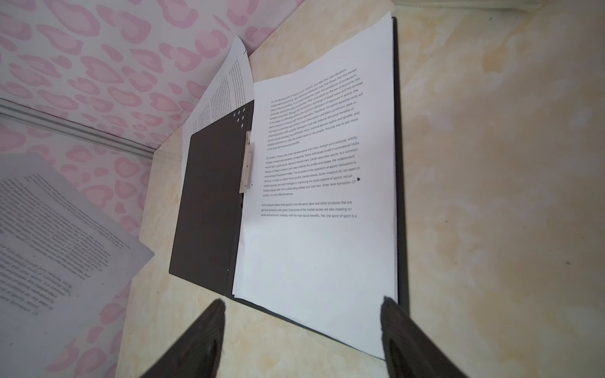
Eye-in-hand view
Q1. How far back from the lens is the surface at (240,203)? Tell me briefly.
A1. About 33.4 centimeters from the camera.

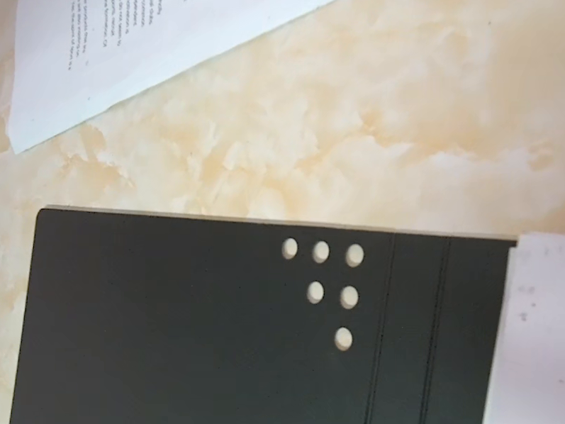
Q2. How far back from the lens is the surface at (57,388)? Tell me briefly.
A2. About 26.6 centimeters from the camera.

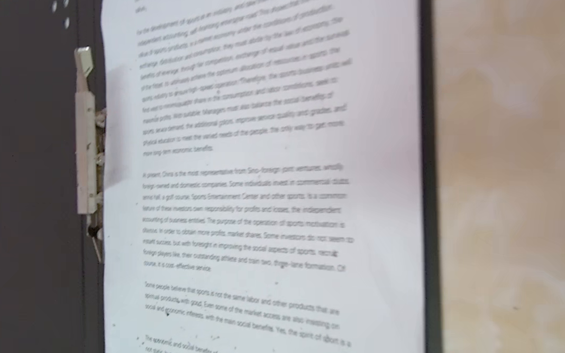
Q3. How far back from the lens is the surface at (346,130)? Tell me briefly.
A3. About 16.3 centimeters from the camera.

